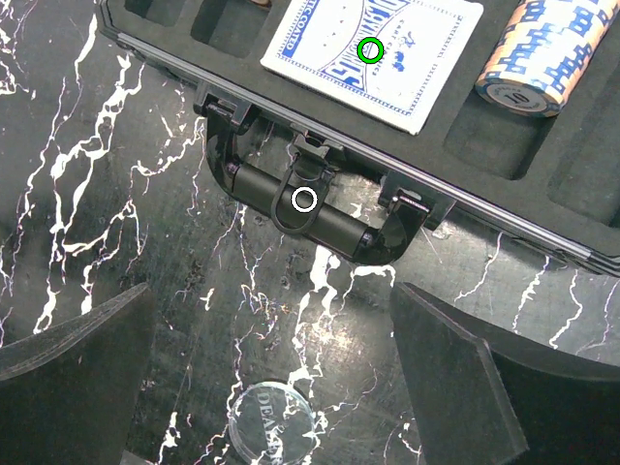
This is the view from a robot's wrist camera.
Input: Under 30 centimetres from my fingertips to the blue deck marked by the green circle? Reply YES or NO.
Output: YES
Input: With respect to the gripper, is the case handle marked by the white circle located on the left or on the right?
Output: Right
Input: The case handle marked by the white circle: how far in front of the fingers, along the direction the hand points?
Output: ~9.7 centimetres
